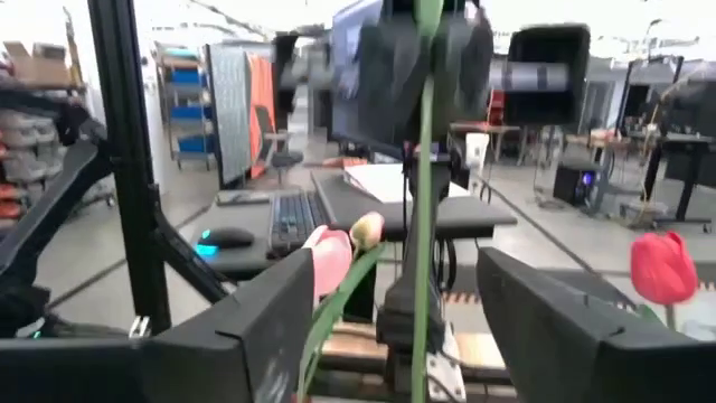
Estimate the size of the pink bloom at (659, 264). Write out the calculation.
True size ≈ 4.6 cm
Opposite edges: (650, 233), (672, 304)
Size in the image = √((672 − 650)² + (304 − 233)²) = 74 px
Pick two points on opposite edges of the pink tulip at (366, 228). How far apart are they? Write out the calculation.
True size ≈ 3.4 cm
Opposite edges: (361, 217), (375, 245)
Size in the image = √((375 − 361)² + (245 − 217)²) = 31 px
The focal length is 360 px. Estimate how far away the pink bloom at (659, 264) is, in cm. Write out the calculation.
Distance = focal length × true size ÷ size in the image = 360 × 4.6 ÷ 74 = 22.4 cm
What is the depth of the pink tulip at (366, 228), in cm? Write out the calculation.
Distance = focal length × true size ÷ size in the image = 360 × 3.4 ÷ 31 = 39.5 cm
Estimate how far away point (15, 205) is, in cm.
296.9
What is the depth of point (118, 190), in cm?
44.5
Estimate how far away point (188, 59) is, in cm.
447.3
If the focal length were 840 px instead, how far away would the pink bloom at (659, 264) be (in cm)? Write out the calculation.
Distance = focal length × true size ÷ size in the image = 840 × 4.6 ÷ 74 = 52.2 cm
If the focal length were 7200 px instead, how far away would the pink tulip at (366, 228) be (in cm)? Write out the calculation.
Distance = focal length × true size ÷ size in the image = 7200 × 3.4 ÷ 31 = 789.7 cm
